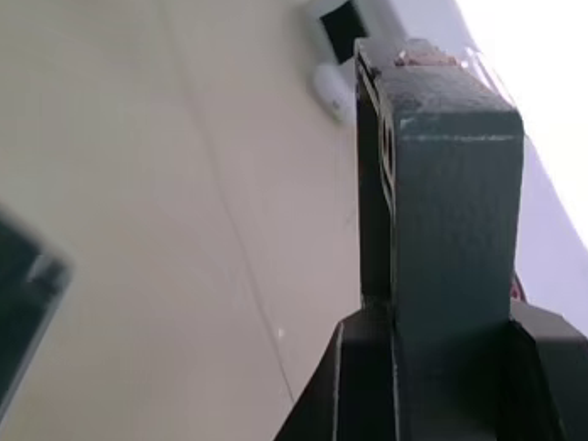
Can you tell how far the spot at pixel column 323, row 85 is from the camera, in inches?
23.1 in
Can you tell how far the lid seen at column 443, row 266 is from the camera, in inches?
3.1 in
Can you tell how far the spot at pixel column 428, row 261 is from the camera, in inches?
3.1 in
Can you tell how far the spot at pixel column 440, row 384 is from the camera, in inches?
3.3 in
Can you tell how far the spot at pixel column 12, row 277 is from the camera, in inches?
6.9 in
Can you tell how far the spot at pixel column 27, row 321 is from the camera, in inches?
6.8 in
